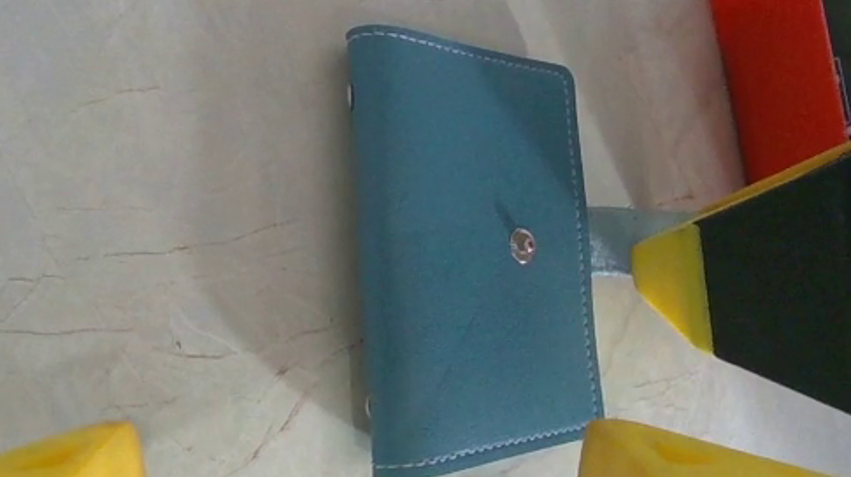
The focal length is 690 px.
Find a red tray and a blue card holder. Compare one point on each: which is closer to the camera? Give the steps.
Red tray: pixel (778, 65), depth ≈ 25.1 cm
Blue card holder: pixel (471, 249), depth ≈ 16.9 cm
Depths: 16.9 < 25.1
Closer: blue card holder
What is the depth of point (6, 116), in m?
0.130
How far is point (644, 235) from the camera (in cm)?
22.6
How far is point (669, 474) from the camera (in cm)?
7.3
